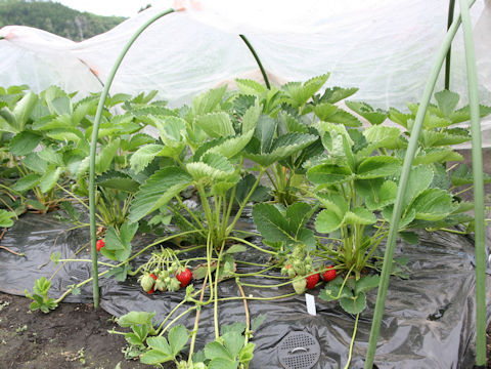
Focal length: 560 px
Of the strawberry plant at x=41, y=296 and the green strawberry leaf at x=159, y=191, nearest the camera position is the green strawberry leaf.
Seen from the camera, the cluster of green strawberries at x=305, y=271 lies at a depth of 118 cm.
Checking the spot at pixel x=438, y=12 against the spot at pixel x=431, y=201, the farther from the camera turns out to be the spot at pixel x=438, y=12.
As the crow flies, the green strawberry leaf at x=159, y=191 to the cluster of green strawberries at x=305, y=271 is 35 cm.
